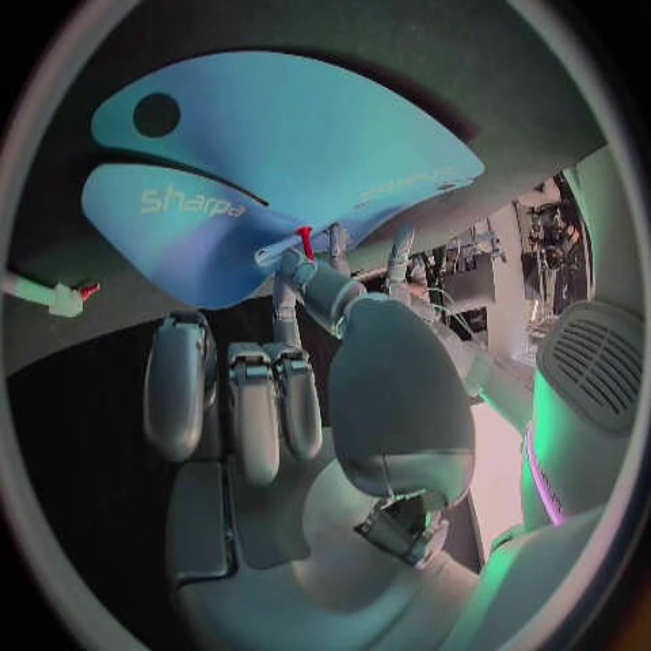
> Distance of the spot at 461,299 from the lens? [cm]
120.5 cm
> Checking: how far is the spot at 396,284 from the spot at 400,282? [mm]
6 mm
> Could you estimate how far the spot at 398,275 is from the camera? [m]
0.208 m
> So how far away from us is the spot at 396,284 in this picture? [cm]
21.3 cm
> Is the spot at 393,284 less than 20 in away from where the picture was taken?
yep
